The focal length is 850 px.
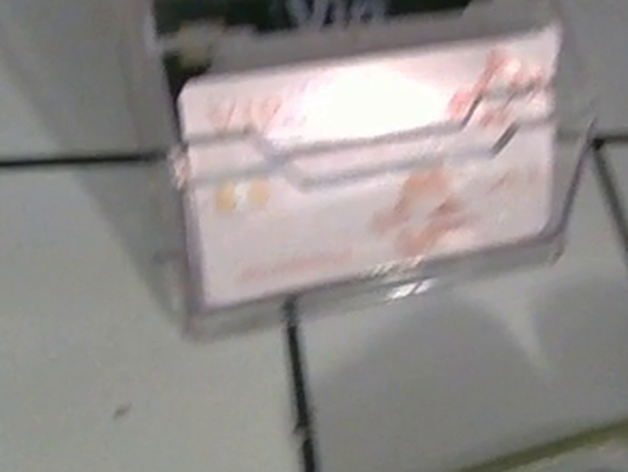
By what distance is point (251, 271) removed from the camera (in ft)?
0.665

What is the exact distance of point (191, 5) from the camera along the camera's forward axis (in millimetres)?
197

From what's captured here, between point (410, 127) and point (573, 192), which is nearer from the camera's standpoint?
point (410, 127)

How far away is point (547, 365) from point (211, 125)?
106 millimetres

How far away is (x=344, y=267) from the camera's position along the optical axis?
0.212m

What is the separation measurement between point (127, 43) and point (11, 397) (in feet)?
0.343

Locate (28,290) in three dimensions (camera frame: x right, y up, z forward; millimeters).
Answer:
(-69, -13, 210)

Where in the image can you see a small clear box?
[346, 131]

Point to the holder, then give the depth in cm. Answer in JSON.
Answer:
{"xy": [376, 277], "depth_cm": 22.3}

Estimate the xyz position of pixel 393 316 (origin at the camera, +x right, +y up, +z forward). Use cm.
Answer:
(2.1, -2.1, 21.9)

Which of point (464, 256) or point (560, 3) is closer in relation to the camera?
point (464, 256)

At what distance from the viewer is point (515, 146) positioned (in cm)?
21.1

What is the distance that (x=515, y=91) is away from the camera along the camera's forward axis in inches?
8.05

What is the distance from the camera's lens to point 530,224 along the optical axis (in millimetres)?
226

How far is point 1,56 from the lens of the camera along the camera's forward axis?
0.241 metres

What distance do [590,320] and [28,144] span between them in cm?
15.8

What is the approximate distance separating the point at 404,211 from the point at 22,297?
0.311 ft

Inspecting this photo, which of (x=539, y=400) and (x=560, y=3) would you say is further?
(x=560, y=3)

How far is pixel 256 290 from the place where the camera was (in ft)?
0.677
